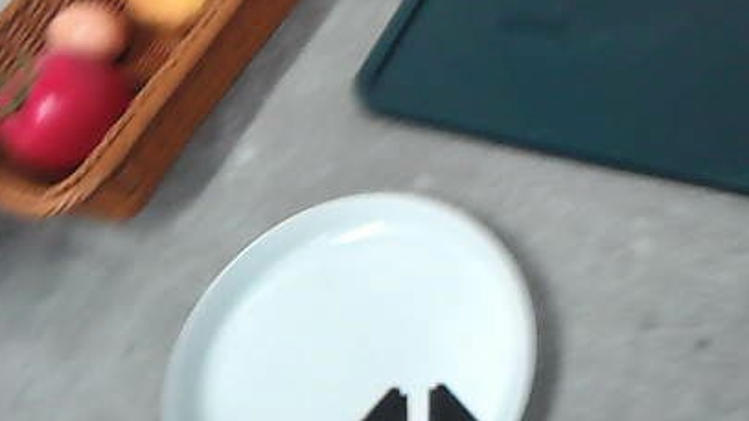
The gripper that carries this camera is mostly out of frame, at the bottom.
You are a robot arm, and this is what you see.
How much reach is still needed along the approach axis to get level with the white plate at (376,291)? Answer: 27.6 centimetres.
Determine how far the end effector tips are from the basket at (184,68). Answer: 40.0 centimetres.
How far away is the tomato at (74,96) from the hand's fingertips? Answer: 43.2 centimetres.
Lateral offset, tool tip to the white plate? Answer: 2.0 centimetres to the left.
